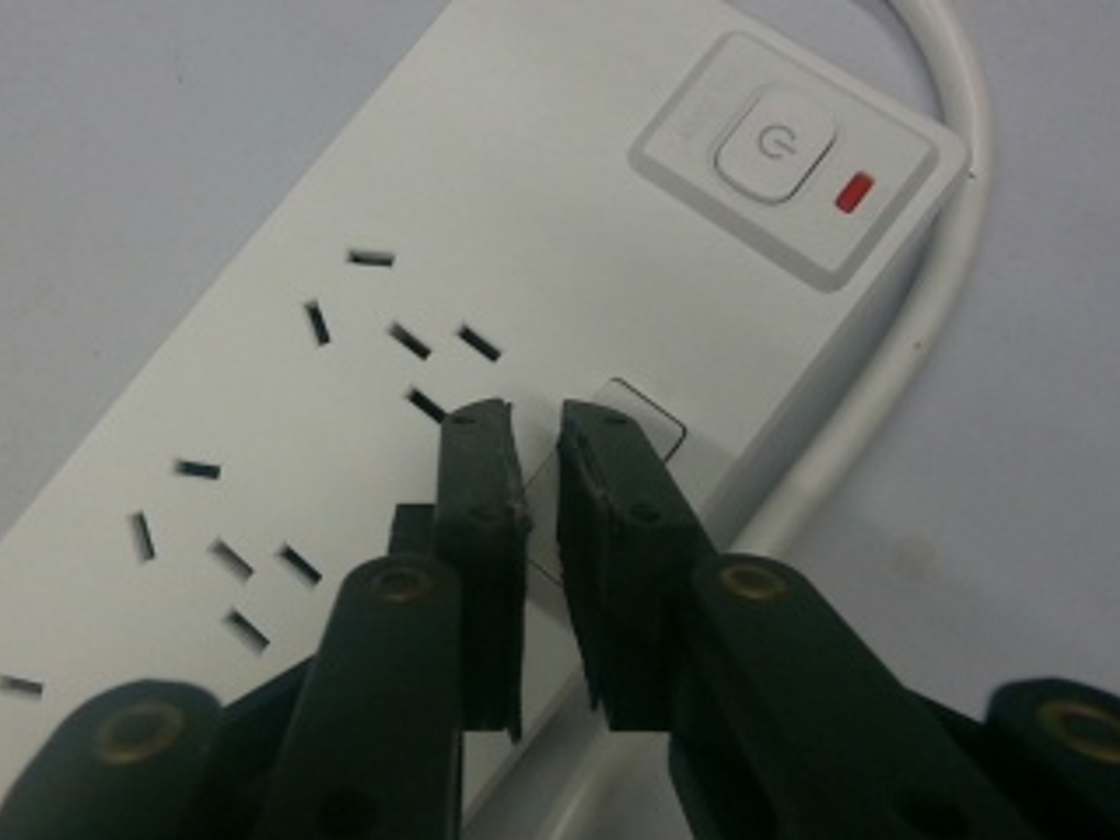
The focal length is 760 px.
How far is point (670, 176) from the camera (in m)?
0.12
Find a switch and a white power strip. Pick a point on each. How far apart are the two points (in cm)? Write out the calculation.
Switch: pixel (775, 148), depth ≈ 11.6 cm
White power strip: pixel (610, 211), depth ≈ 12.0 cm
Difference in the image plane ≈ 2.6 cm
Depth difference = 12.0 - 11.6 = 0.4 cm
Total distance = √(difference in the image plane² + depth difference²) = √(2.6² + 0.4²) = 2.6 cm
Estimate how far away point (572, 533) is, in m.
0.09
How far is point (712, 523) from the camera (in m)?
0.12
